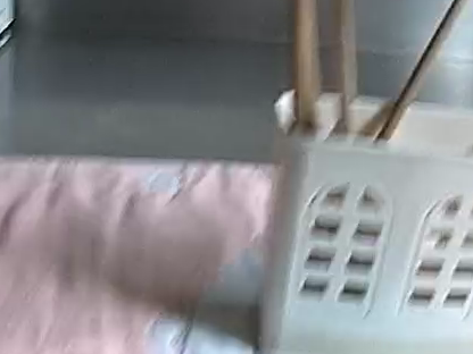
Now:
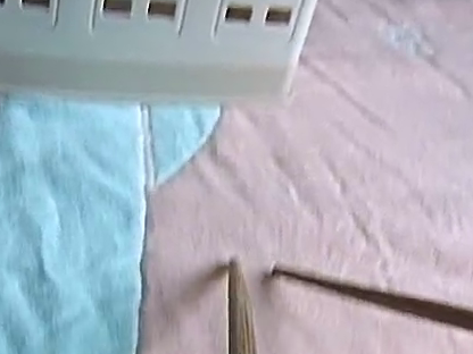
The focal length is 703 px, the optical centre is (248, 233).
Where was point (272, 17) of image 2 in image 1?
out of view
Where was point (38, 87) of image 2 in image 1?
out of view
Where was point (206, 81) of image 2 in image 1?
out of view
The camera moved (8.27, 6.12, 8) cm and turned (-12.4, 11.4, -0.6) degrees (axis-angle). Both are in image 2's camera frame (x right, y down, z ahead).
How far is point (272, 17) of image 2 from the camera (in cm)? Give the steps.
In image 1: out of view, so can't triangulate
Depth ~ 35.6 cm
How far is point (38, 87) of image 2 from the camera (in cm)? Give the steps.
In image 1: out of view, so can't triangulate
Depth ~ 34.6 cm
